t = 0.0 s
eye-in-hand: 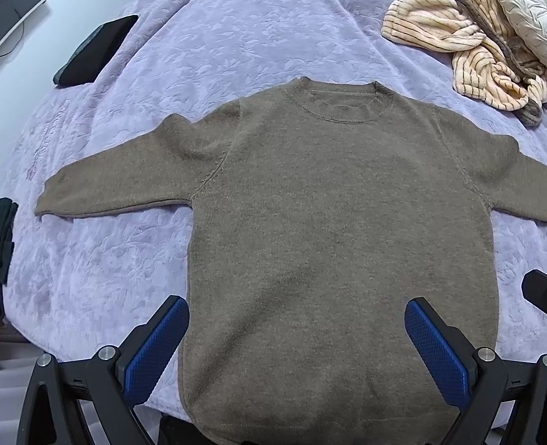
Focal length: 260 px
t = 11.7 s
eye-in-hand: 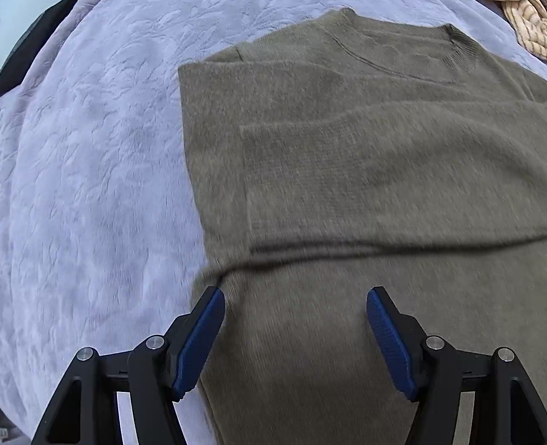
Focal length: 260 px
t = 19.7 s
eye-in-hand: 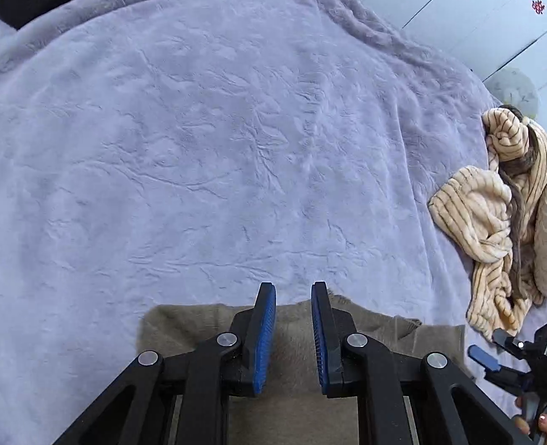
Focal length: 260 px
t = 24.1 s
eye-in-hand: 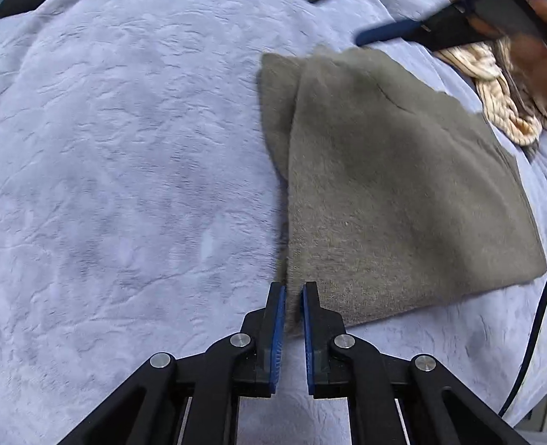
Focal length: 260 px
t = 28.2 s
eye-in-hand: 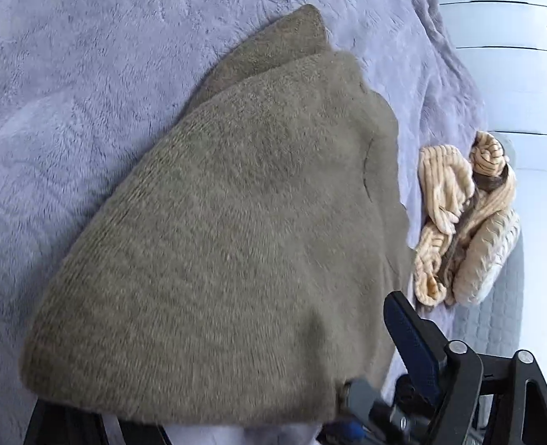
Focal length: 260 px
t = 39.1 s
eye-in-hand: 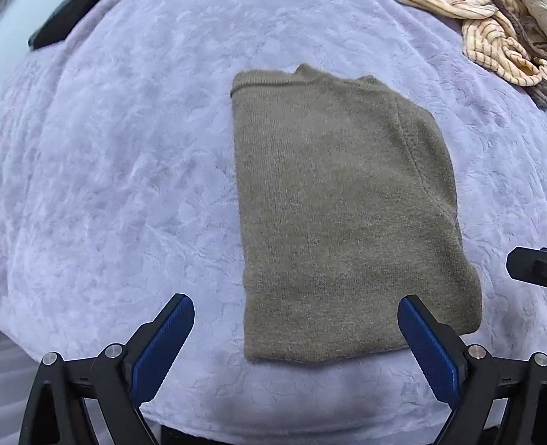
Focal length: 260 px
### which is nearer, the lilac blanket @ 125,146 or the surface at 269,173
the surface at 269,173

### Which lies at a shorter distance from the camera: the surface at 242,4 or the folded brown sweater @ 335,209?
the folded brown sweater @ 335,209

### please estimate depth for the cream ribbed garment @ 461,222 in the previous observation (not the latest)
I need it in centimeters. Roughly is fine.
56 centimetres

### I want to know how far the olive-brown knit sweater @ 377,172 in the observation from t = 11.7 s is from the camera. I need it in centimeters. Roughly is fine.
15 centimetres

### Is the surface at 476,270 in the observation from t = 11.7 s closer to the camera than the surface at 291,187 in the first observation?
yes

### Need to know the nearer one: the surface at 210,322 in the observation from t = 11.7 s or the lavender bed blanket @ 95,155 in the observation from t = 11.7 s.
the surface at 210,322 in the observation from t = 11.7 s

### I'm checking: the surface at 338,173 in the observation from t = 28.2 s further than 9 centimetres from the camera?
yes

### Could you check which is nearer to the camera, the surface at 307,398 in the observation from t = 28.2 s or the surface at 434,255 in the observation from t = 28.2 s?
the surface at 307,398 in the observation from t = 28.2 s

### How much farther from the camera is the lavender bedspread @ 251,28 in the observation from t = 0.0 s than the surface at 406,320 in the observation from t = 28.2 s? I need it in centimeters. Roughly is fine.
37 centimetres

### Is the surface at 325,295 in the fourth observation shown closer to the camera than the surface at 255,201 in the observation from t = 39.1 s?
yes

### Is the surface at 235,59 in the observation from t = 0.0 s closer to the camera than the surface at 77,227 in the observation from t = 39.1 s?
no

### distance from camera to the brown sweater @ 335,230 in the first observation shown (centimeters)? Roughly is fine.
29 centimetres

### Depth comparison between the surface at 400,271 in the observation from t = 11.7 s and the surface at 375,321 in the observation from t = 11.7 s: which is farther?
the surface at 400,271 in the observation from t = 11.7 s

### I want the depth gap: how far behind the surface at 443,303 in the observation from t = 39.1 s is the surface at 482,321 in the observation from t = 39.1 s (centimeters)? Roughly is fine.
3 centimetres

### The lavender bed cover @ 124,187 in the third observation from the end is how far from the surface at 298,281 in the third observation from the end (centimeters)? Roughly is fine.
13 centimetres

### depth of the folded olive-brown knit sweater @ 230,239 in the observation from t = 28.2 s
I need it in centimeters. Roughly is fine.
11 centimetres

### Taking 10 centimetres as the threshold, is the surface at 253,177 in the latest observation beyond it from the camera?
yes

